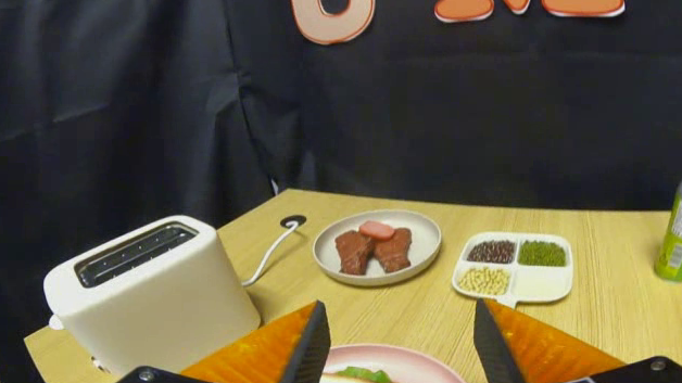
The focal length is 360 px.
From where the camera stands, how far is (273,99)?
1.112m

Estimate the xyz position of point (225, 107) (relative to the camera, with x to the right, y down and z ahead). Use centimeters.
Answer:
(-38.3, -29.8, 108.8)

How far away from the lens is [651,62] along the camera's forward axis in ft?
1.321

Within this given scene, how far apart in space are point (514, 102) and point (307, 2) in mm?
629

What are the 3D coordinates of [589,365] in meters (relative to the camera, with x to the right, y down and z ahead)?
(0.068, 0.062, 0.074)

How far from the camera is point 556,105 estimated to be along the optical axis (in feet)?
1.855

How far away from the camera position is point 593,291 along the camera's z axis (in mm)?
354

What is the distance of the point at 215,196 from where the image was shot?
1129 millimetres

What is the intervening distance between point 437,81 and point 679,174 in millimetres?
562

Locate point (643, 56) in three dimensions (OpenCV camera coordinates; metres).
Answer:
(0.516, -0.261, 0.409)

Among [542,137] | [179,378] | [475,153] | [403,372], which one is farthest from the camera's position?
[475,153]

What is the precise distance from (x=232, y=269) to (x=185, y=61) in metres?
0.927

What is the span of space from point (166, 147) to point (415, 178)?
2.520 feet

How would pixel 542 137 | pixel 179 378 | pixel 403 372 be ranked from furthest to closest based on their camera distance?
1. pixel 542 137
2. pixel 403 372
3. pixel 179 378

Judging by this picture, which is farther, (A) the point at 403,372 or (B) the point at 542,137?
(B) the point at 542,137

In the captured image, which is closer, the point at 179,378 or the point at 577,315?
the point at 179,378

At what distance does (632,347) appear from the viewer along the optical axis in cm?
25.0

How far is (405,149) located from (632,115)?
0.538 metres

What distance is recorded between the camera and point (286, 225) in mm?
724

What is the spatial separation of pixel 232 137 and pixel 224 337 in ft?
2.903

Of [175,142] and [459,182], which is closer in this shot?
[459,182]

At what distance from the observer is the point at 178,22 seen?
952 millimetres

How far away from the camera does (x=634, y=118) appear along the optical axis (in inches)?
18.48
